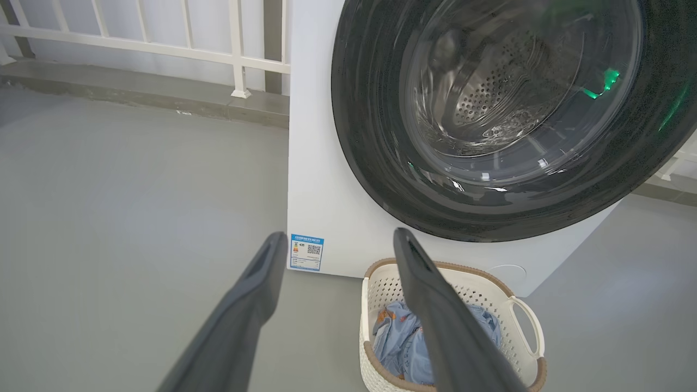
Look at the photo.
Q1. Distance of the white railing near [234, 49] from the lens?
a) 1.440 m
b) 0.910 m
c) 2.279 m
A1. b

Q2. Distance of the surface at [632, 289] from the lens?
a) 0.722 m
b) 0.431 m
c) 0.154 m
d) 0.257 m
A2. a

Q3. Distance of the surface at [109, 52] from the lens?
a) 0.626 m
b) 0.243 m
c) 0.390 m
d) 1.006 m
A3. d

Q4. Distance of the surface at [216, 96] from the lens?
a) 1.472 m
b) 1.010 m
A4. b

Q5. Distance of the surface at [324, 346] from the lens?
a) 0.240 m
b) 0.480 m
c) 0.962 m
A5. b

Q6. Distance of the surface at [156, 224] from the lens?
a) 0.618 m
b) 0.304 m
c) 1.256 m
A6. a

